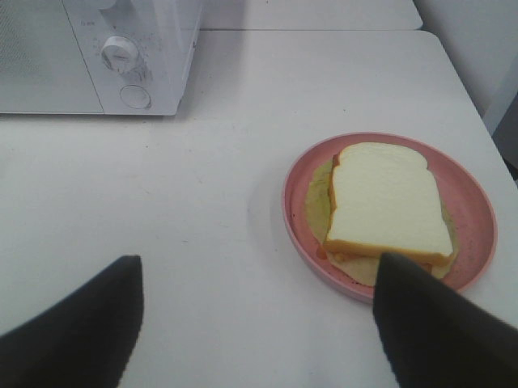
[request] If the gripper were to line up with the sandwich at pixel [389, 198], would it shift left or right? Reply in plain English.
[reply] To reach the sandwich at pixel [389, 198], the hand has to go right.
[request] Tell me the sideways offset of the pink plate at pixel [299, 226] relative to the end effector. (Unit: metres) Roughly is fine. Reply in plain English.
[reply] The TCP must translate sideways to align with the pink plate at pixel [299, 226], by 0.05 metres to the right.
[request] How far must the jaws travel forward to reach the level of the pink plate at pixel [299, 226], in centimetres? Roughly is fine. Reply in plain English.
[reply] The forward offset of the pink plate at pixel [299, 226] from the gripper's fingertips along the gripper's axis is 26 centimetres.
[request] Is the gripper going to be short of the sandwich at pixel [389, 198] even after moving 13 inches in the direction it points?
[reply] no
